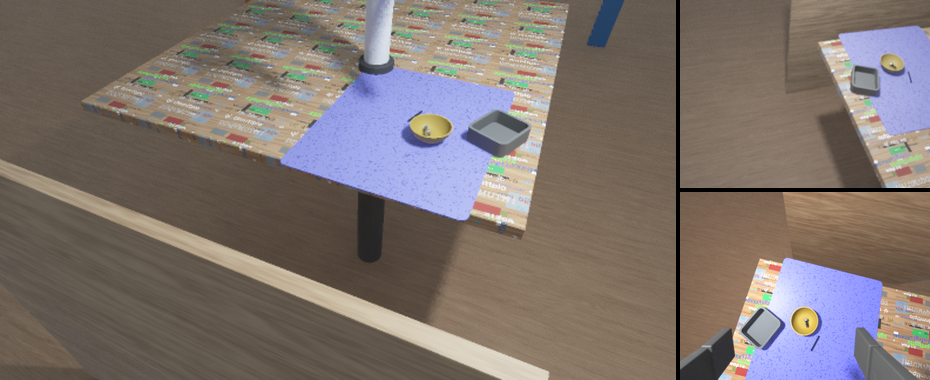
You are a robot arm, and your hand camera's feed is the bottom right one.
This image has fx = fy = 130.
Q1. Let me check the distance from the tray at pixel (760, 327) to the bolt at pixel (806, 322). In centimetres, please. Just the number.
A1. 14.3

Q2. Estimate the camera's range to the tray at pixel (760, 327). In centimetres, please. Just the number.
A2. 40.0

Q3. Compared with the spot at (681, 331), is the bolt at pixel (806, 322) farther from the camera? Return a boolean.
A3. false

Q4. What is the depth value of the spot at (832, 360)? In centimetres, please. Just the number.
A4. 38.5

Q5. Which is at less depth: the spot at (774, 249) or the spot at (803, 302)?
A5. spot at (803, 302)

